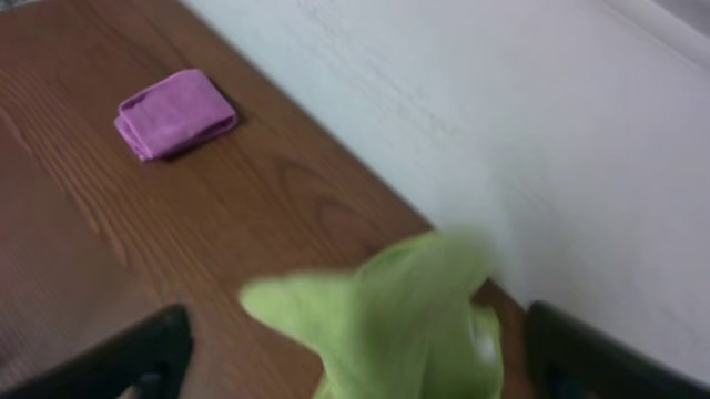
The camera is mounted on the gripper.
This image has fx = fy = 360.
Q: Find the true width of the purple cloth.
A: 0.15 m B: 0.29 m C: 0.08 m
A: A
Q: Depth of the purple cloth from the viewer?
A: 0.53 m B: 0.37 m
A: A
